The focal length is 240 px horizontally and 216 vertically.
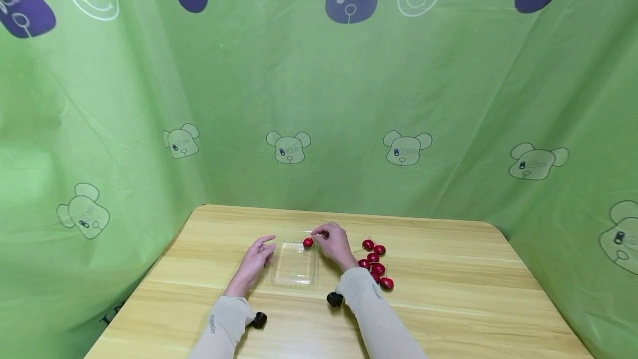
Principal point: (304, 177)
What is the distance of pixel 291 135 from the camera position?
65.4 cm

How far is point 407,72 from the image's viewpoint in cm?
52.8

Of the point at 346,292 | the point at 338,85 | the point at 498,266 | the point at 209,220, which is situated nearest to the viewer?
the point at 346,292

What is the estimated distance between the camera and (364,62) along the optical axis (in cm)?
52.6

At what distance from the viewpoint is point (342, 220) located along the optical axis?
77.1cm

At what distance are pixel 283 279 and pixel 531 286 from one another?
0.619 m

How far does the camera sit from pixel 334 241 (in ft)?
1.952

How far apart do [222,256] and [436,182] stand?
0.669 meters

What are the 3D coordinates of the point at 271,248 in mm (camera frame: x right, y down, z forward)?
(-86, 205, 628)

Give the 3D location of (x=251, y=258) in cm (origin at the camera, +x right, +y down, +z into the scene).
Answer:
(-13.2, 22.1, 59.9)

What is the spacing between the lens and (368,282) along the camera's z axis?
49.7 centimetres

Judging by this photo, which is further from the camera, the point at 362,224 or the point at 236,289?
the point at 362,224

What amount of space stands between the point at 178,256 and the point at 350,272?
0.487m

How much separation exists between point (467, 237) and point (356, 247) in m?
0.340

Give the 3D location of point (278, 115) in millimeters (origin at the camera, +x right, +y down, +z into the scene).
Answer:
(-65, -177, 618)

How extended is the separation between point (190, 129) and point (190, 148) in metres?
0.071

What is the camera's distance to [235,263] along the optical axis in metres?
0.676

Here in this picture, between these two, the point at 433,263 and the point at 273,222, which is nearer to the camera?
the point at 433,263

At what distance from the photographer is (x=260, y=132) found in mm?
654

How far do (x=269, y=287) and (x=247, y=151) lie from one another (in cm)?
41.2

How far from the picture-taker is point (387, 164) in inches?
27.28

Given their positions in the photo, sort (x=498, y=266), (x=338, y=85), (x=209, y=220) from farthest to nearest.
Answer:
(x=209, y=220)
(x=498, y=266)
(x=338, y=85)

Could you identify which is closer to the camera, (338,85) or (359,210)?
(338,85)
